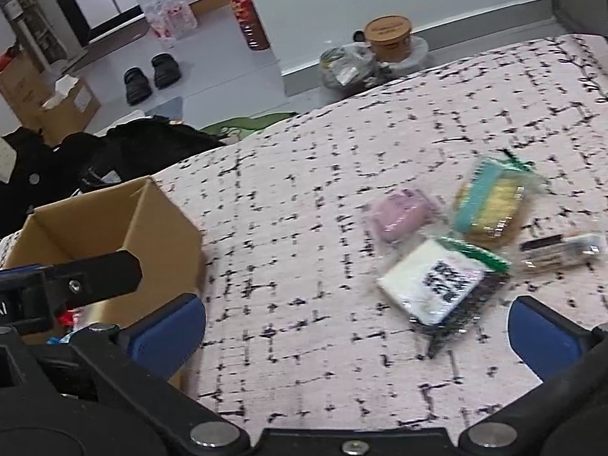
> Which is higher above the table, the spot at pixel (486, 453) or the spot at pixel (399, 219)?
spot at pixel (486, 453)
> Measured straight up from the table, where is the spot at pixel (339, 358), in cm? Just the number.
0.0
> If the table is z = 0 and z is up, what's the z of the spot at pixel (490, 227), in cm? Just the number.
1.7
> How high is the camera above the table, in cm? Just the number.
26.2
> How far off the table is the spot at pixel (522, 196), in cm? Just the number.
1.8
